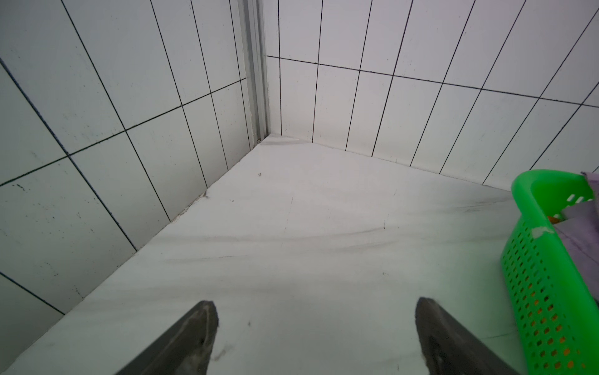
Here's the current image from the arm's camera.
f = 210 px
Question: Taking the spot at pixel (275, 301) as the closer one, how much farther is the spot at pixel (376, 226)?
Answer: 9.3 centimetres

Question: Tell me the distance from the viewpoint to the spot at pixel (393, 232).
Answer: 32.6 centimetres

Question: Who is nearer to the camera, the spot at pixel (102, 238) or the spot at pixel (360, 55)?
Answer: the spot at pixel (102, 238)

